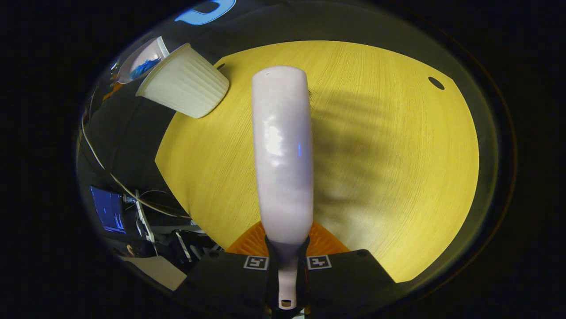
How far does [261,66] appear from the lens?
322 mm

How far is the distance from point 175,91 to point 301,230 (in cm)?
38.0

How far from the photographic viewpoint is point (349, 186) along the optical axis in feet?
0.620

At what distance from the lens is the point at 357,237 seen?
0.544 feet

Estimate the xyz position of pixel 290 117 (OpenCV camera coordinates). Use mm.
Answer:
(4, -31, 82)

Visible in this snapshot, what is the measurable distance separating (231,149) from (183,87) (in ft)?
0.716

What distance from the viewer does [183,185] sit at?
33.4 centimetres

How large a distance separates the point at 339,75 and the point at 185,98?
0.361m

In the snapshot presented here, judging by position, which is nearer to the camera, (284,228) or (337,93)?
(284,228)

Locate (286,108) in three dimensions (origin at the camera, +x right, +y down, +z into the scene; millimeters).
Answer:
(1, -38, 81)

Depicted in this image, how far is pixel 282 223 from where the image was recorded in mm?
92

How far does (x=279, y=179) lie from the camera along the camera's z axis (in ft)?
0.287

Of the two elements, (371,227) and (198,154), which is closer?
(371,227)

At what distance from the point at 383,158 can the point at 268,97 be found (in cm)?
19.2

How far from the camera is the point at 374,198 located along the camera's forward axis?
171 mm

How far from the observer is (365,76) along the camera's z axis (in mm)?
206

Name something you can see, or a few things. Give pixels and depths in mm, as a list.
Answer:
- desk (398, 177): 163 mm
- bin (185, 88): 230 mm
- broom (283, 159): 85 mm

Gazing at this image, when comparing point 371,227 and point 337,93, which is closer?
point 371,227
